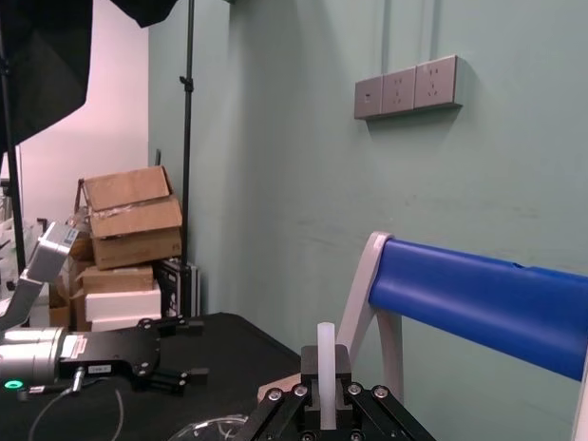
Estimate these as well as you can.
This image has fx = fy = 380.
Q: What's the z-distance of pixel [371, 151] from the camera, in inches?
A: approx. 35.6 inches
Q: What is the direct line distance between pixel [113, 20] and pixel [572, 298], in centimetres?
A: approx. 278.7 centimetres
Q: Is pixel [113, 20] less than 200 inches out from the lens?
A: yes
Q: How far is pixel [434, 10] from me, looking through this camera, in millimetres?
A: approx. 755 millimetres
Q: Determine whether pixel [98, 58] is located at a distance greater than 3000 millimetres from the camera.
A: no
